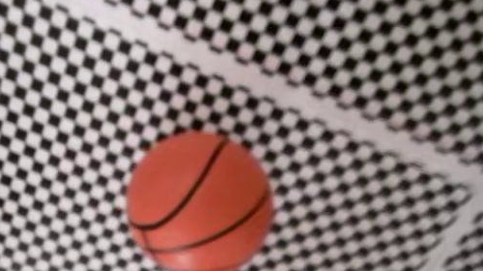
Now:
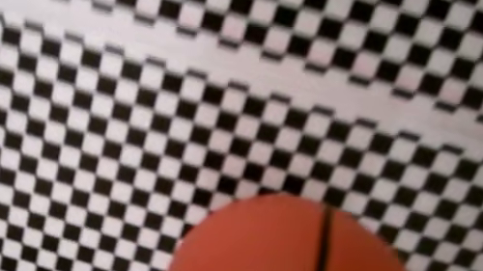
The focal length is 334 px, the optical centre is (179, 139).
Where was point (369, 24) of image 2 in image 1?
[276, 37]
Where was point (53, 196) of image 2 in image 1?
[60, 127]
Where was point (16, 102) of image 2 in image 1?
[43, 59]
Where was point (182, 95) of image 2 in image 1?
[156, 68]
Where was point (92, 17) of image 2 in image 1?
[102, 8]
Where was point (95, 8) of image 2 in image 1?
[105, 2]
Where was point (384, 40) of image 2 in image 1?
[284, 48]
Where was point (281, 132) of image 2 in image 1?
[217, 100]
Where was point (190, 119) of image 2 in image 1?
[160, 84]
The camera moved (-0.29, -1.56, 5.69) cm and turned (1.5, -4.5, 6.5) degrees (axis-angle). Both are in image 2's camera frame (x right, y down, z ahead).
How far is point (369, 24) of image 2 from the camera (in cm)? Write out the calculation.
In image 1: (276, 37)
Lens distortion: small
With the camera's turn undone = (276, 37) rotated by (-1.5, 4.5, -6.5) degrees = (292, 32)
Shift in x = 292 - 369 = -77 px
Pixels from centre = 292 - 179 = 113 px
Depth = (focal length * move right - pixels from centre * move ahead) / shift = (334 * (-0.29) - 113 * 5.69) / (-77) = (-96.86 - 642.97) / (-77) = -739.83 / (-77) = 9.6 cm
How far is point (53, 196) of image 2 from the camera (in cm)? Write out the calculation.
In image 1: (60, 127)
Lens distortion: small
With the camera's turn undone = (60, 127) rotated by (-1.5, 4.5, -6.5) degrees = (89, 148)
Shift in y = 148 - 196 = -48 px
Pixels from centre = 148 - 139 = 9 px
Depth = (focal length * move down - pixels from centre * move ahead) / shift = (334 * (-1.56) - 9 * 5.69) / (-48) = (-521.04 - 51.21) / (-48) = -572.25 / (-48) = 11.9 cm
